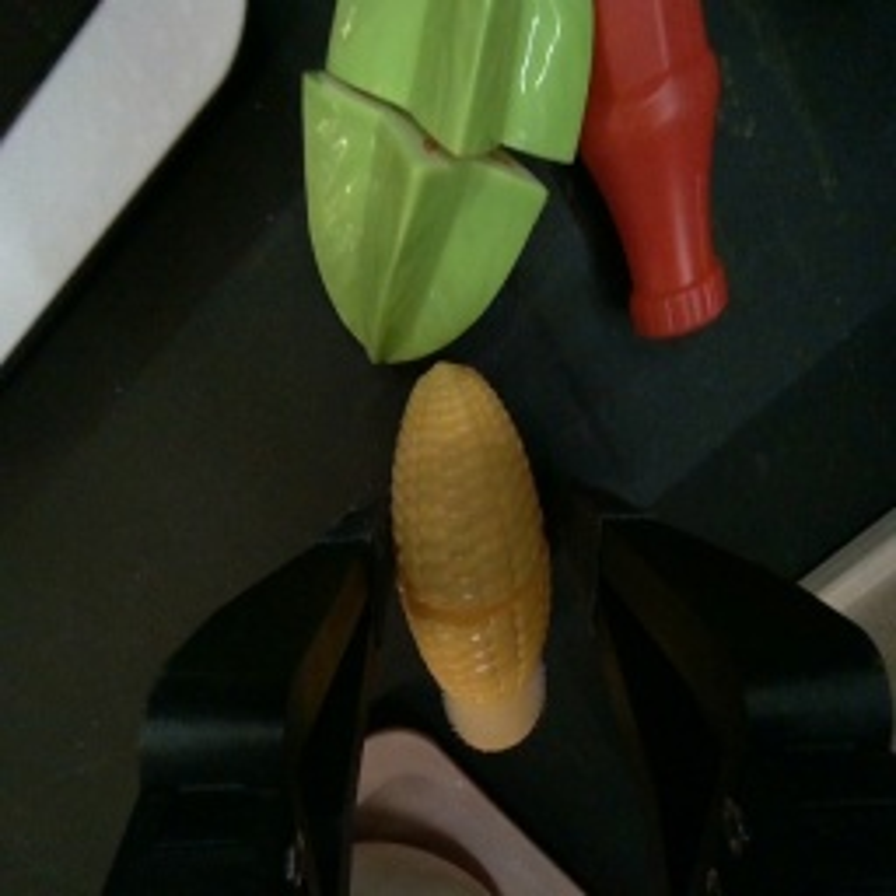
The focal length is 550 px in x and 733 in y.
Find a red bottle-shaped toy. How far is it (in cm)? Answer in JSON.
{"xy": [656, 176], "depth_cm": 11.7}
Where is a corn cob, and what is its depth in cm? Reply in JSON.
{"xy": [477, 561], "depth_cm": 12.7}
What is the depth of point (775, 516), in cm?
16.2
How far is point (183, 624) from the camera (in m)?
0.170
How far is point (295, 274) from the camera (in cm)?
14.4
